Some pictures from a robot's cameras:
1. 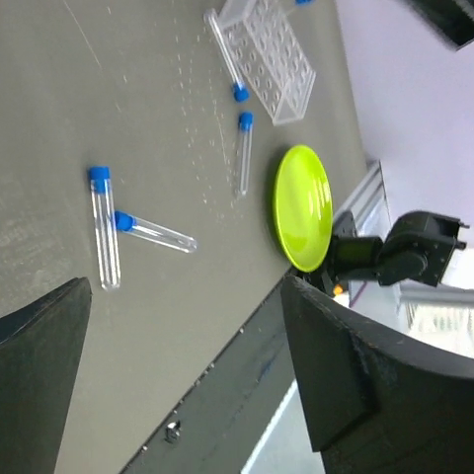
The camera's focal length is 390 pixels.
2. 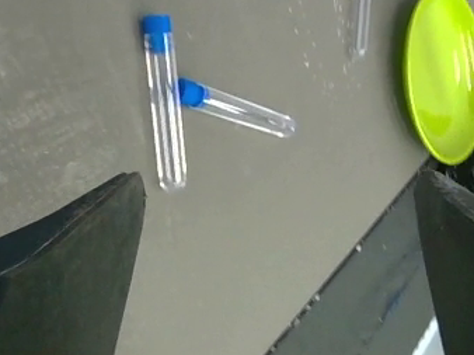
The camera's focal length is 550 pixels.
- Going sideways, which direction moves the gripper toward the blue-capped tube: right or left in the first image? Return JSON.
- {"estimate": "left"}
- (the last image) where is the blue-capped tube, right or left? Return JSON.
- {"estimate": "left"}
